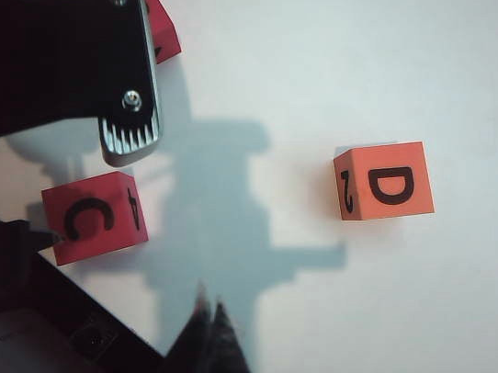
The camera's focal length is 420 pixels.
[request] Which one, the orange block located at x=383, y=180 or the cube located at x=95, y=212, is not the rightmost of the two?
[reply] The cube
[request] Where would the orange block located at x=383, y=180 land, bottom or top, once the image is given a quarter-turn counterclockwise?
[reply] Top
